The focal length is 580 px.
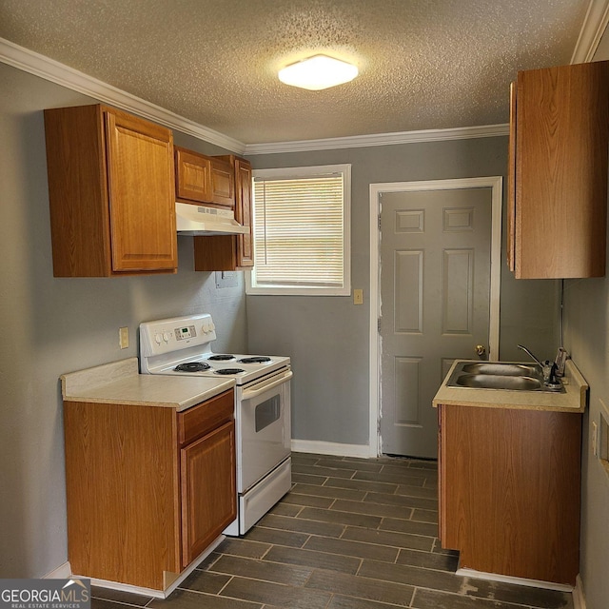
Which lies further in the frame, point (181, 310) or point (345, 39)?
point (181, 310)

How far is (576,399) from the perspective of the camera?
255 centimetres

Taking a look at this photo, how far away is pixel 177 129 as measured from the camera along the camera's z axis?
3.64m

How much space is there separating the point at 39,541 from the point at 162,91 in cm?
225

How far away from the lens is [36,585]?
2.51 meters

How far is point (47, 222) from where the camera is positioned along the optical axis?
2611 mm

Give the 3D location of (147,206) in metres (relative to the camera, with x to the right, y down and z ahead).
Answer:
(-0.75, -0.47, 2.78)

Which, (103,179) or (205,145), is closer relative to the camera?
(103,179)

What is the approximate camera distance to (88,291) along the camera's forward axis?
288 cm

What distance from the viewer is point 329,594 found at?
2.61 meters

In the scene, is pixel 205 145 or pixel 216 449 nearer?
pixel 216 449

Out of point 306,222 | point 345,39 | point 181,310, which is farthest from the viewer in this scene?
point 306,222

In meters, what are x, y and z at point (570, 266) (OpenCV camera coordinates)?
(0.96, -0.14, 2.10)

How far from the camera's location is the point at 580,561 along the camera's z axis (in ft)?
8.15

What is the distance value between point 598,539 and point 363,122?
2.73 metres

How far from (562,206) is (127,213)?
1.82 meters

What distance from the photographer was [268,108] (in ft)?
11.1

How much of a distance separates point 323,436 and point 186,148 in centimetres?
240

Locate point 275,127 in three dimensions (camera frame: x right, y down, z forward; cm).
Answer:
(-19, -118, 387)

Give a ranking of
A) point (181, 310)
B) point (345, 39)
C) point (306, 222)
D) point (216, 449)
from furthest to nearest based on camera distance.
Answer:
point (306, 222), point (181, 310), point (216, 449), point (345, 39)

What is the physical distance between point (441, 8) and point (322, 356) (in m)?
2.86

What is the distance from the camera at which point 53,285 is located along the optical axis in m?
2.66

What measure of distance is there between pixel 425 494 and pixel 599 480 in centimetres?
178
